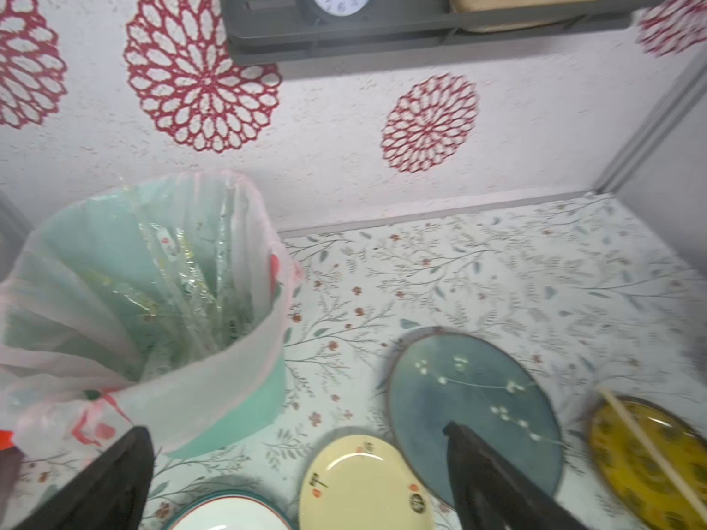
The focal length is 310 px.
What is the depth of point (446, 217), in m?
0.62
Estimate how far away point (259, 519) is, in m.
0.35
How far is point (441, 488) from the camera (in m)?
0.35
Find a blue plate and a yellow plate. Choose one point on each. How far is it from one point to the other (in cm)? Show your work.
Blue plate: at (456, 378), depth ≈ 42.7 cm
Yellow plate: at (364, 502), depth ≈ 36.3 cm
Difference across the image ≈ 17.9 cm
Depth difference = 42.7 - 36.3 = 6.4 cm
Distance = √(difference across the image² + depth difference²) = √(17.9² + 6.4²) = 19.0 cm
